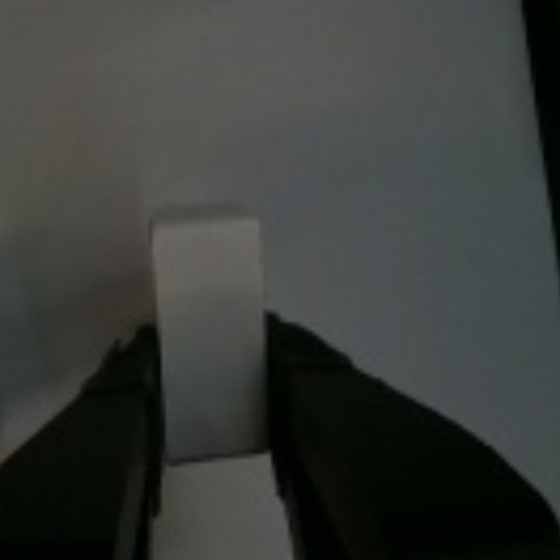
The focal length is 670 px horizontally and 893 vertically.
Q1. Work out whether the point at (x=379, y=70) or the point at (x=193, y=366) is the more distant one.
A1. The point at (x=379, y=70).

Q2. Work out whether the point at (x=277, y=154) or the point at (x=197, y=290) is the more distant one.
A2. The point at (x=277, y=154).

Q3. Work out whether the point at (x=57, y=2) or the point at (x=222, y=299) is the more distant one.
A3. The point at (x=57, y=2).

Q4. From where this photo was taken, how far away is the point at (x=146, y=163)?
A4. 8.4 inches.

